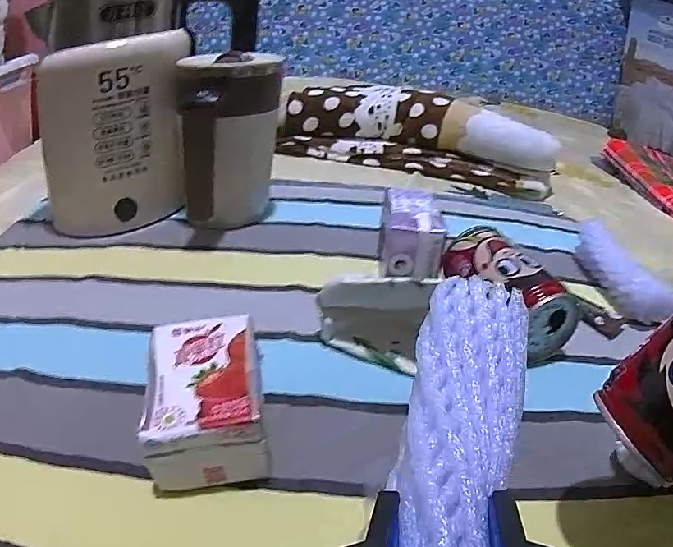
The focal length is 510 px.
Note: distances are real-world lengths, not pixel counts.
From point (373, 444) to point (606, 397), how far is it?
107 mm

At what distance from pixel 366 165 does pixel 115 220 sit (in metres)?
0.499

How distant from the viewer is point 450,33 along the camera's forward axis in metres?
1.342

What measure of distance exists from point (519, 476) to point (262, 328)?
166 mm

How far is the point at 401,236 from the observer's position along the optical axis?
312 mm

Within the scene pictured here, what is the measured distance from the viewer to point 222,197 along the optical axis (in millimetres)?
393

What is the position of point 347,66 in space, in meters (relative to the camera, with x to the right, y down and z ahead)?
(0.006, -0.609, 1.400)

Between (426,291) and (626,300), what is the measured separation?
18.1 centimetres

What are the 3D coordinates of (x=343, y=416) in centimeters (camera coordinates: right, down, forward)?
(0.2, 6.8, 23.6)

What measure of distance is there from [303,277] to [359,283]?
0.093m

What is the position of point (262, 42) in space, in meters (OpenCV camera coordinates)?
(-0.243, -0.674, 1.361)

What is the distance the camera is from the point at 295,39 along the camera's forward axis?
135.8 centimetres

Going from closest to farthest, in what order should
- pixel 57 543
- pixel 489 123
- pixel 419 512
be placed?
pixel 419 512 < pixel 57 543 < pixel 489 123

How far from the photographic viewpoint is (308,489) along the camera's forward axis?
0.647 feet

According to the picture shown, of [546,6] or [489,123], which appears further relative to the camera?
[546,6]

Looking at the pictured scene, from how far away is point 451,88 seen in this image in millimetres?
1424

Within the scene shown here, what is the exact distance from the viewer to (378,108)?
31.35 inches

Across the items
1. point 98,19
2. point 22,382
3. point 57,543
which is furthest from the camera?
point 98,19

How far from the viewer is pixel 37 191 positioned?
658 millimetres

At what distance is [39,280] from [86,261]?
0.134 feet

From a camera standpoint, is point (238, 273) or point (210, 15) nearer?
point (238, 273)

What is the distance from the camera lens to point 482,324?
138 millimetres
